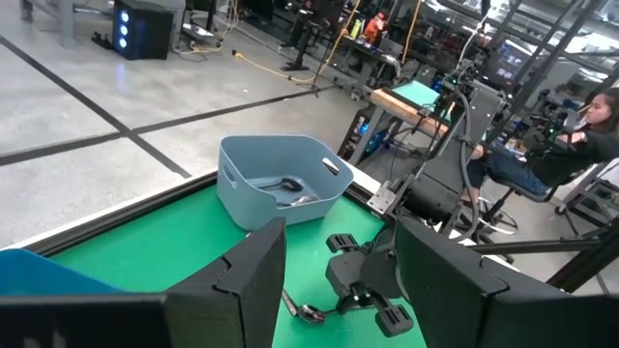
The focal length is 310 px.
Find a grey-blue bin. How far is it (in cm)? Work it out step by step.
Location: (261, 159)
Opposite edges: (218, 182), (351, 182)
Apparent size = 351 − 218 = 133 px
True size ≈ 28.4 cm
Distance = focal length × true size / apparent size = 310 × 28.4 / 133 = 66.2 cm
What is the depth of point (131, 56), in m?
2.880
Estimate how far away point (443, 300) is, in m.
0.075
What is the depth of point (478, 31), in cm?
397.9
